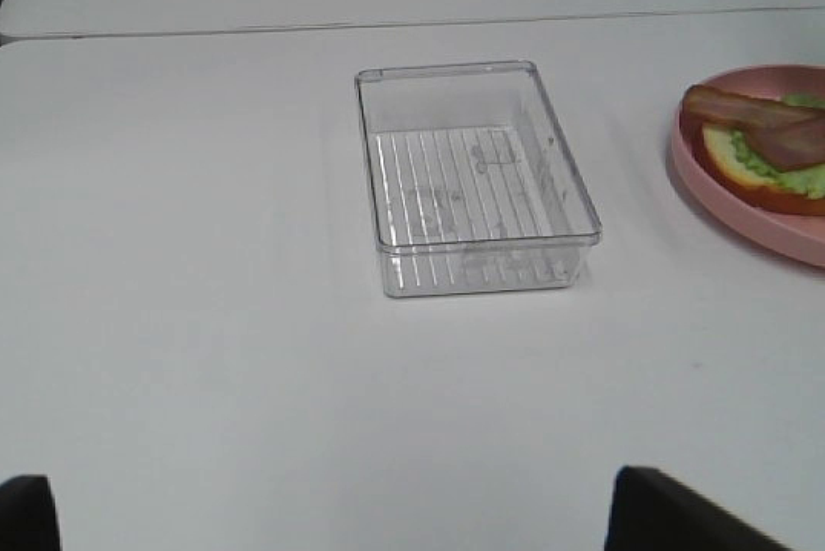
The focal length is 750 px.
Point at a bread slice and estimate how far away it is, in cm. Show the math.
Location: (755, 189)
Edge pixels: (699, 138), (803, 214)
Size in the image = √((803 − 699)² + (214 − 138)²) = 129 px
Physical size ≈ 8.4 cm
Distance = focal length × physical size / size in the image = 750 × 8.4 / 129 = 48.8 cm
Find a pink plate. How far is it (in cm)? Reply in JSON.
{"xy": [796, 237], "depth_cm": 47.2}
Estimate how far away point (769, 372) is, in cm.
43.7
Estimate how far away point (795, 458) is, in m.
0.400
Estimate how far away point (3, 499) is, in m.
0.106
